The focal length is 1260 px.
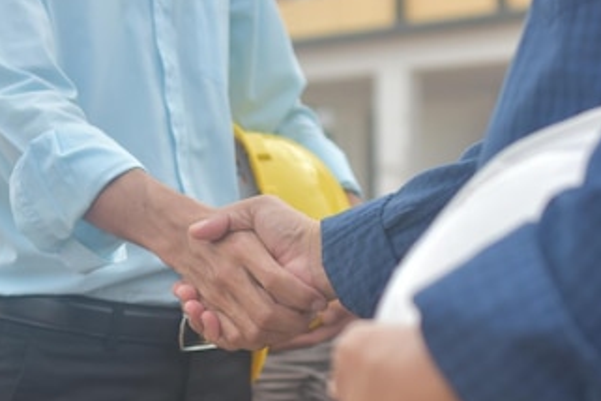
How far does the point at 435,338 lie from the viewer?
76cm

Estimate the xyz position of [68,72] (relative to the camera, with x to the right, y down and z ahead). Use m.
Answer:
(-0.37, -0.21, 2.03)

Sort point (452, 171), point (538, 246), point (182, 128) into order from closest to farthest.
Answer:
point (538, 246), point (452, 171), point (182, 128)

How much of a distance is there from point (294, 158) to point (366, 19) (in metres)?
18.7

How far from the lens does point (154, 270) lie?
6.57ft

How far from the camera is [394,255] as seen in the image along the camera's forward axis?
1.38 metres

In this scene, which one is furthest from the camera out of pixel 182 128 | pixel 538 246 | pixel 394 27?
pixel 394 27

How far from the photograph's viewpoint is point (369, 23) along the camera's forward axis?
20488mm

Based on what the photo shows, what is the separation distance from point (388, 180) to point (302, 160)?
17538mm

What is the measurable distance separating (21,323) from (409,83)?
60.8 ft

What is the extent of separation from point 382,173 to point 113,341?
59.1ft

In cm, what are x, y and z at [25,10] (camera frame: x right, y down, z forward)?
(-41, -28, 189)

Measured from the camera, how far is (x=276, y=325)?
1.64 m

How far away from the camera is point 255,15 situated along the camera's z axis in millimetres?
2422

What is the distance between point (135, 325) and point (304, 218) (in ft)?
1.47

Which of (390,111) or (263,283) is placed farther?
(390,111)

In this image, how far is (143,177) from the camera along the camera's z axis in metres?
1.78

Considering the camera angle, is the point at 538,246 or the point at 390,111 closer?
the point at 538,246

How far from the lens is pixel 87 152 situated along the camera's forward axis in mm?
1759

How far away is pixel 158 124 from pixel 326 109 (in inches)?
872

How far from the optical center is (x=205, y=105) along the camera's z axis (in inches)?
84.1

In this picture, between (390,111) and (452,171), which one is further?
(390,111)

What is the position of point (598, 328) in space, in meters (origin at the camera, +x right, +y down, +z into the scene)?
(0.18, 0.08, 0.77)
